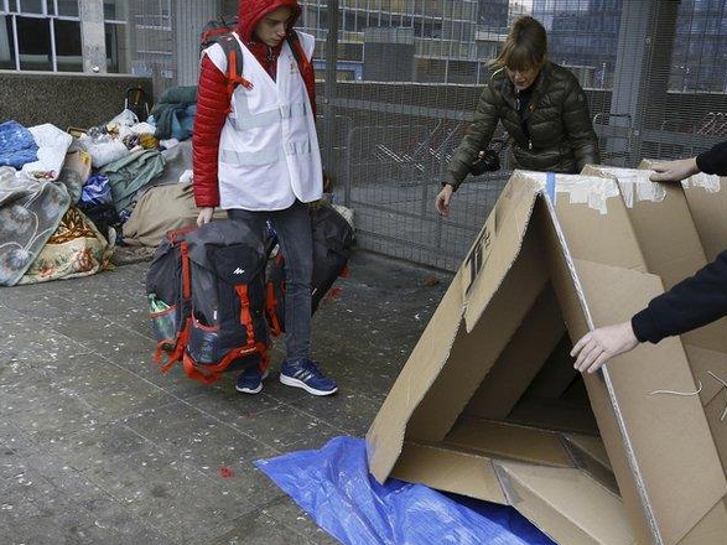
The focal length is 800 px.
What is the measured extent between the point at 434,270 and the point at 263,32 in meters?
2.98

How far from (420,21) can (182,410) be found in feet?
11.5

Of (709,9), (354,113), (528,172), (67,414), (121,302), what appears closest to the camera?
(528,172)

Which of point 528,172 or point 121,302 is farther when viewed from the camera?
point 121,302

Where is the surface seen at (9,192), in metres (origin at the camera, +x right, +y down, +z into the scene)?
(-2.38, -0.54, 5.59)

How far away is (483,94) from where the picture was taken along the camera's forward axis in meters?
4.01

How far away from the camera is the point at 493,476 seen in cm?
273

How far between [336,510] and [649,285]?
51.9 inches

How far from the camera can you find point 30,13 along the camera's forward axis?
14.9 metres

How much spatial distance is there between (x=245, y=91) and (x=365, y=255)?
10.3ft

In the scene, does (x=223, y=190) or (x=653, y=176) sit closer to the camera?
(x=653, y=176)

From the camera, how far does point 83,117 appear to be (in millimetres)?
8047

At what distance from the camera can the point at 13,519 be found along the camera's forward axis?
277 centimetres

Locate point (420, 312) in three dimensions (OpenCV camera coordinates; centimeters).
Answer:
(37, 26, 515)

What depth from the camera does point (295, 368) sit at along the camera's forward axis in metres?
3.87

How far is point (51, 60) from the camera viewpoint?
50.3 ft

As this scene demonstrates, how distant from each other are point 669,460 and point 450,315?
84 centimetres

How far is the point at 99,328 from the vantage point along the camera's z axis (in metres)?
4.71

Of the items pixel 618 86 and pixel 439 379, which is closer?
pixel 439 379

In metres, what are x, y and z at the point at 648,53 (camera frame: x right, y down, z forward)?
(1.67, -1.28, 4.59)

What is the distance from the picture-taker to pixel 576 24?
4976 millimetres

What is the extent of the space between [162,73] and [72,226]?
2931mm

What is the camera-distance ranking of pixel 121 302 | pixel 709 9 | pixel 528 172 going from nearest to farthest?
1. pixel 528 172
2. pixel 709 9
3. pixel 121 302
